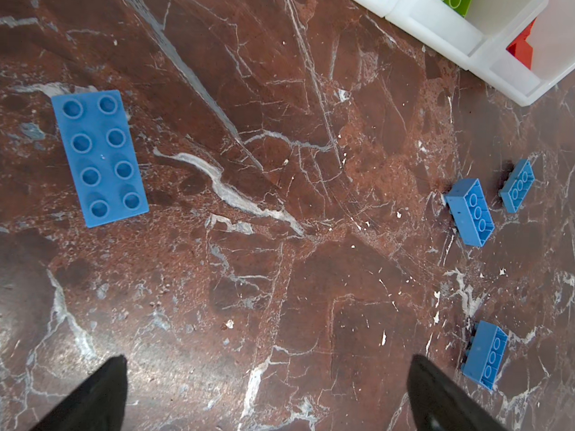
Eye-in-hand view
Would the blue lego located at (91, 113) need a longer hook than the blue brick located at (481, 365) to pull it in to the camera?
No
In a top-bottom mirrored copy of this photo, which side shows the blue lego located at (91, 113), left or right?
Left
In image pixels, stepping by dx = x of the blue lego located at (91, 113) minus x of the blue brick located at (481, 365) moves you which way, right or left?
Left
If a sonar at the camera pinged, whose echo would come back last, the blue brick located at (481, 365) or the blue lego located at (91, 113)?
The blue brick
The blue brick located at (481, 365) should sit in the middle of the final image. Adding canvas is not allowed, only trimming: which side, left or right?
Left
